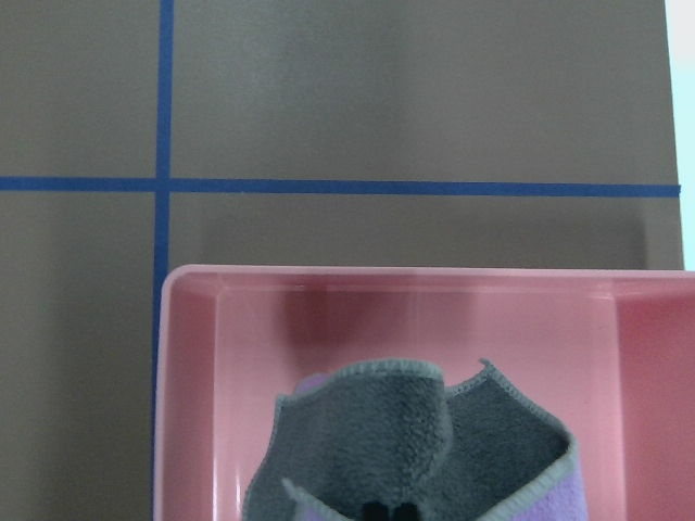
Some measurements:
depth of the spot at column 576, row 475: 16.7 cm.
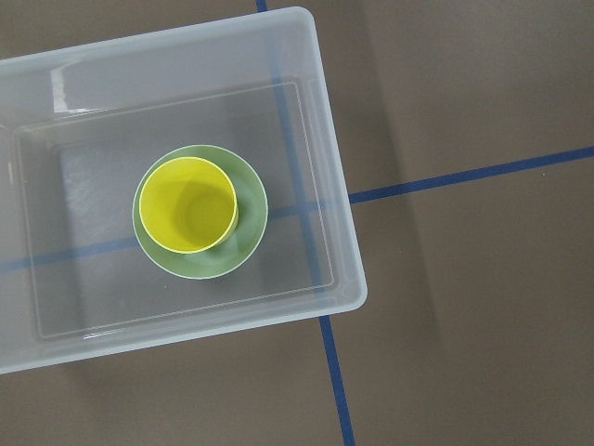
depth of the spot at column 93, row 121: 43.3 cm.
